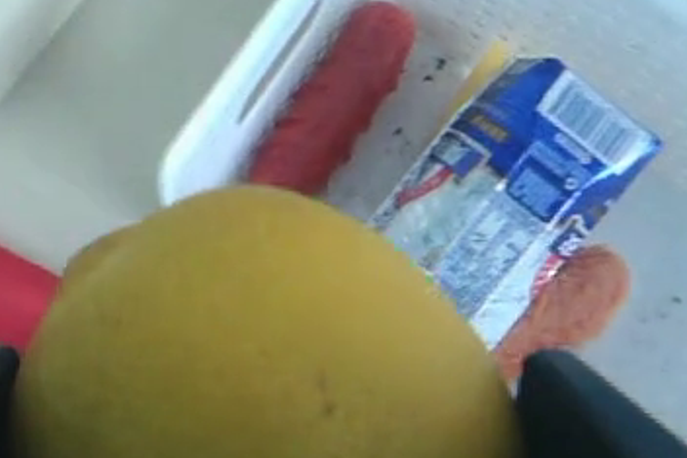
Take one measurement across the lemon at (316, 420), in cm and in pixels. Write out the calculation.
Real size ≈ 5.3 cm
Endpoints: (16, 420), (514, 420)
Size in the image = 514 - 16 = 498 px
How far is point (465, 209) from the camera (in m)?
0.29
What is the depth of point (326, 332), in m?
0.09
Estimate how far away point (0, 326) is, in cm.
33.1
